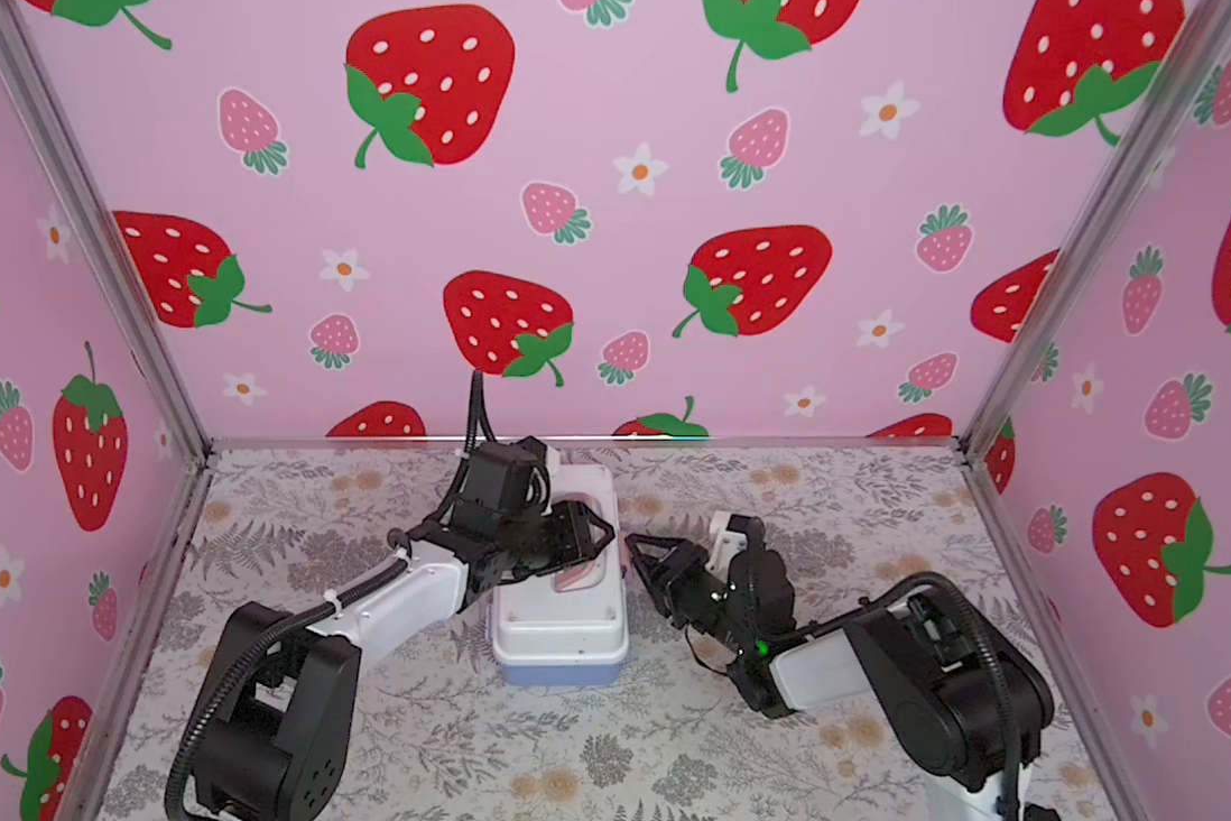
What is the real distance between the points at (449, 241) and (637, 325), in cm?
28.3
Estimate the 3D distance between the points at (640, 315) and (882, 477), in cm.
43.8
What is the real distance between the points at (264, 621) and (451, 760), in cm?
44.0
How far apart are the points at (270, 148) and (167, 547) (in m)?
0.574
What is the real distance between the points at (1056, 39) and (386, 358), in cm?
86.1
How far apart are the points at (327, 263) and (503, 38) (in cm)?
35.2
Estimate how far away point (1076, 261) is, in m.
1.015
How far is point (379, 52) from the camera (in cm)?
86.1
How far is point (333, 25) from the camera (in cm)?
83.6
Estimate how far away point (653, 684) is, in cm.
98.9
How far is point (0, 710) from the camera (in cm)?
82.9
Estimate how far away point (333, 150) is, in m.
0.937
